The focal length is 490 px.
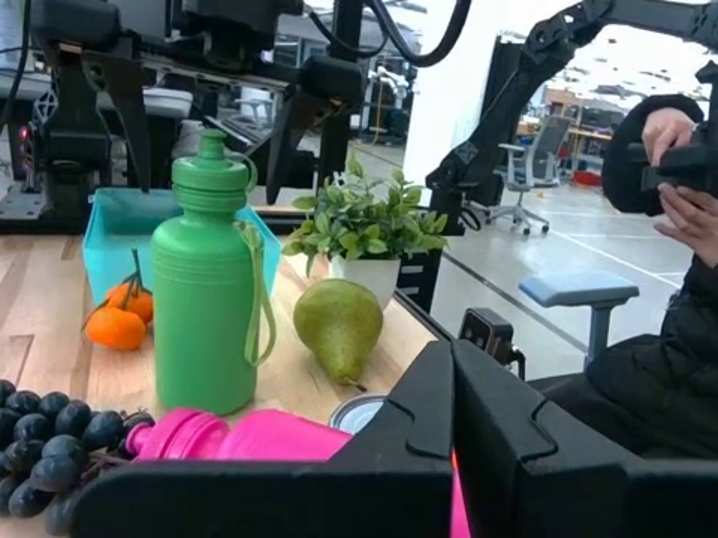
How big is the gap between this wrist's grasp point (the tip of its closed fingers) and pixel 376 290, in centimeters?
40.9

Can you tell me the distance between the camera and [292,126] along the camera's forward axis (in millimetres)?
333

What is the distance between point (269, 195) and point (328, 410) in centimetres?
17.0

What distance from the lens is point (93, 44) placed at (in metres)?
0.277

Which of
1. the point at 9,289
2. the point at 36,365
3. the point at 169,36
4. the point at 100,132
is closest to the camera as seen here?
the point at 169,36

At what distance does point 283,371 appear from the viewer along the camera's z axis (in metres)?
0.423

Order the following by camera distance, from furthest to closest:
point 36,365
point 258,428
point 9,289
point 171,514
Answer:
point 9,289 → point 36,365 → point 258,428 → point 171,514

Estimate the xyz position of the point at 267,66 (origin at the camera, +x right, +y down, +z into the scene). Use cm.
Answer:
(-5.9, -13.2, 32.2)

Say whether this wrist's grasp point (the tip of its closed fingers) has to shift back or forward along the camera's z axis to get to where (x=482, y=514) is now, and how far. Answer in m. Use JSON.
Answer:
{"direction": "back", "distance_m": 0.032}

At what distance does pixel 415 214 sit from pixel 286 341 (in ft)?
0.608

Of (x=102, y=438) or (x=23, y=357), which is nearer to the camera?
(x=102, y=438)

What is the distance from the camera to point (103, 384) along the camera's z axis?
383 millimetres

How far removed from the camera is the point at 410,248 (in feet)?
1.661

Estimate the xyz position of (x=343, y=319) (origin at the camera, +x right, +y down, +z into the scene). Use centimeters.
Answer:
(-1.2, 4.2, 40.8)

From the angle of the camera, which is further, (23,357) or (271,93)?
(23,357)

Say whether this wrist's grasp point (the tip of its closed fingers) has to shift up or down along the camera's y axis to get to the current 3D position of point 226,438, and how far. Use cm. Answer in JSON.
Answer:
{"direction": "down", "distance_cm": 6.8}

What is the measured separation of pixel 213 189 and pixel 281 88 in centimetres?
8.5

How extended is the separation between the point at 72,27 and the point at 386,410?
0.292m

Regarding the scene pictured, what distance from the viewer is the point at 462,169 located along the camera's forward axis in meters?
0.865

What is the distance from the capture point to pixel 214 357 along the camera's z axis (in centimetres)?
33.8

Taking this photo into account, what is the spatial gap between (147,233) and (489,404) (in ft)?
2.288

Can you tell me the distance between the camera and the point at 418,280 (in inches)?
34.16

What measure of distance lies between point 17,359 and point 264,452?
269mm

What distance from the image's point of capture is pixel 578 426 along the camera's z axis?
0.064m

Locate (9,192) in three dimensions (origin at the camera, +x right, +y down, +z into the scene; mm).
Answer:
(-492, -109, 732)

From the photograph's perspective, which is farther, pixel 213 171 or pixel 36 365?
pixel 36 365

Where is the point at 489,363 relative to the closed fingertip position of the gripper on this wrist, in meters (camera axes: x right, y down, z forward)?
(0.004, -0.002, -0.019)
